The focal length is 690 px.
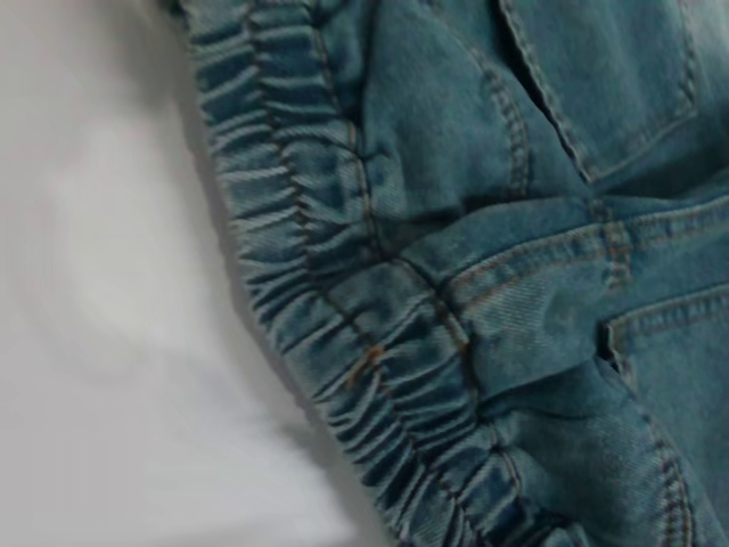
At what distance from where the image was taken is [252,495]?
0.21 m

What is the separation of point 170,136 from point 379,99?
0.07 meters

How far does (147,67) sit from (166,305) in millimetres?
70

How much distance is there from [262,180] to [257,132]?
0.047ft

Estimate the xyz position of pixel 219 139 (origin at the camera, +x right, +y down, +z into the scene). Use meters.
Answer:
(-0.041, -0.041, 0.207)

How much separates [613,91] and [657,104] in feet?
0.09

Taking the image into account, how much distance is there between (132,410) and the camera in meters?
0.19

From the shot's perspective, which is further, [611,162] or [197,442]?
[611,162]

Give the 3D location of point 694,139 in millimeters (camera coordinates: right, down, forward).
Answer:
(147, -61, 307)

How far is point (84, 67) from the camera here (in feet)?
0.64

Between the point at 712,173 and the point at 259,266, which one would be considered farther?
the point at 712,173

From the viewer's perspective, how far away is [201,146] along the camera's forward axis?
0.21 metres

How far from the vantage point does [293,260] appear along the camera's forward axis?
0.704ft

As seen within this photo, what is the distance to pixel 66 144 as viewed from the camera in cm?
19.2

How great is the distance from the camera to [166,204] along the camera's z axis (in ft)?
0.67

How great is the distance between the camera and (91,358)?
18.8cm

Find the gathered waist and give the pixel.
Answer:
(332, 308)
